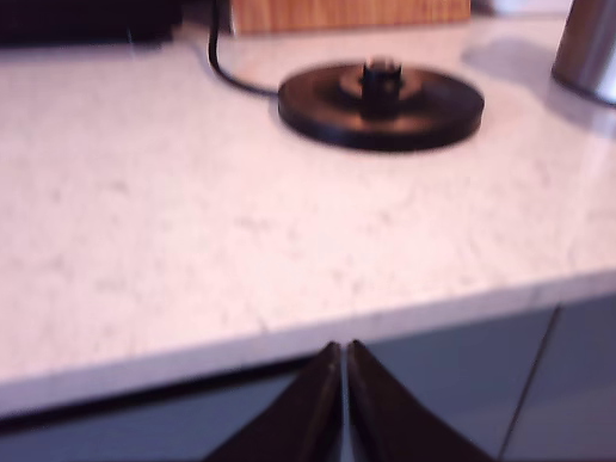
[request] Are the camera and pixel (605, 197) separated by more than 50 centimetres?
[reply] No.
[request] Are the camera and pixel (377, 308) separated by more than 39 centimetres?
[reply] No.
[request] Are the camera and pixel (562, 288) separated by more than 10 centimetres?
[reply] Yes.
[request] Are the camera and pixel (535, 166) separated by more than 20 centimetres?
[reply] Yes.
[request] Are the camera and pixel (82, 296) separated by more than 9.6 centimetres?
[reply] Yes.
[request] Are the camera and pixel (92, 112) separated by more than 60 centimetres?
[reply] No.
